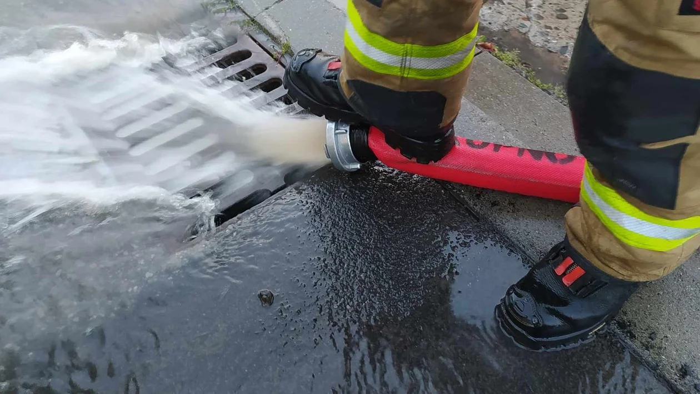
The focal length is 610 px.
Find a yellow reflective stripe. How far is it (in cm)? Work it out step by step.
Position in the image: (405, 70)
Opposite edges: (345, 48), (465, 67)
Apparent size = sqrt((465 - 345)^2 + (67 - 48)^2) = 121 px
Actual size: about 18.0 cm
Depth = focal length * actual size / apparent size = 610 * 18.0 / 121 = 90.7 cm
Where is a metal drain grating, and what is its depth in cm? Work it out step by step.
Position in the image: (185, 128)
Opposite edges: (80, 118), (302, 170)
Apparent size = sqrt((302 - 80)^2 + (170 - 118)^2) = 228 px
Actual size: about 43.4 cm
Depth = focal length * actual size / apparent size = 610 * 43.4 / 228 = 116.1 cm
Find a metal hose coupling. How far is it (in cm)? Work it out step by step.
Position in the image: (347, 145)
Opposite edges: (329, 120), (361, 166)
Apparent size = sqrt((361 - 329)^2 + (166 - 120)^2) = 56 px
Actual size: about 9.4 cm
Depth = focal length * actual size / apparent size = 610 * 9.4 / 56 = 102.4 cm
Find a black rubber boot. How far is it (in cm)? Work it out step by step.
Position in the image: (335, 106)
Opposite edges: (286, 67), (443, 156)
Apparent size = sqrt((443 - 286)^2 + (156 - 67)^2) = 180 px
Actual size: about 31.5 cm
Depth = focal length * actual size / apparent size = 610 * 31.5 / 180 = 106.8 cm
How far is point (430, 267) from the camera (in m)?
0.962
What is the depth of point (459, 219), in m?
1.013
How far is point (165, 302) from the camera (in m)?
0.921
